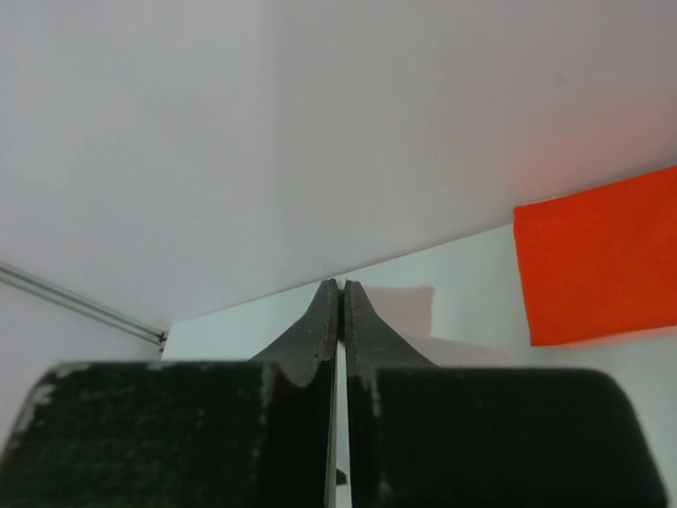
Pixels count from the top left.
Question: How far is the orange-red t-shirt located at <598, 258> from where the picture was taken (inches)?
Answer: approximately 20.4 inches

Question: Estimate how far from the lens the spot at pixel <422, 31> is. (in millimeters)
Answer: approximately 418 millimeters

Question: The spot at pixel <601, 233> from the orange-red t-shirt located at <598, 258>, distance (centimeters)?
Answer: approximately 3.7 centimeters

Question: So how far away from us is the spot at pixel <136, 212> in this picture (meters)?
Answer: approximately 0.669 meters

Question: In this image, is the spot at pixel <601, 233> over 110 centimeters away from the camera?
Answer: no

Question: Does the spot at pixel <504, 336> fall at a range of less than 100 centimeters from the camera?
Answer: yes

